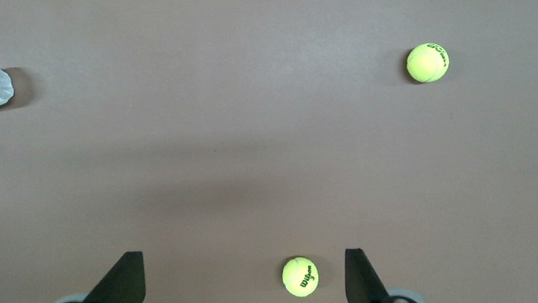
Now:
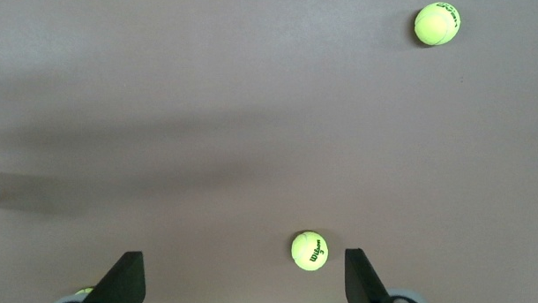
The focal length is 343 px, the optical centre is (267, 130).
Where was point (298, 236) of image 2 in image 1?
[289, 261]
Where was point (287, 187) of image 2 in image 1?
[280, 212]
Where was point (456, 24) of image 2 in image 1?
[445, 64]
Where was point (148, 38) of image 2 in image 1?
[156, 62]
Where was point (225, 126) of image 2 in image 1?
[224, 149]
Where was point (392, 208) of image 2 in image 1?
[382, 237]
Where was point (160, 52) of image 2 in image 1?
[166, 76]
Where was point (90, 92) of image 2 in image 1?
[97, 110]
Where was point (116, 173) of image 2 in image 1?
[115, 190]
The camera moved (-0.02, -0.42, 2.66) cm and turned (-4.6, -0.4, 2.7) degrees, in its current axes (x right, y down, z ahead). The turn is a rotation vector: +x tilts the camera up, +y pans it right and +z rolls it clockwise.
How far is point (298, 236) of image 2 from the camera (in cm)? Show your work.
Match in image 1: (289, 261)
Lens distortion: small
Without the rotation = (289, 261) rotated by (4.6, 0.4, -2.7) degrees = (296, 229)
Disparity in y = 229 - 236 = -7 px, too small to triangulate
Estimated depth ≈ 64.3 cm
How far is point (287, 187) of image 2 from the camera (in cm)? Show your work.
Match in image 1: (280, 212)
Lens distortion: small
Without the rotation = (280, 212) rotated by (4.6, 0.4, -2.7) degrees = (285, 183)
Disparity in y = 183 - 187 = -4 px, too small to triangulate
Estimated depth ≈ 64.7 cm
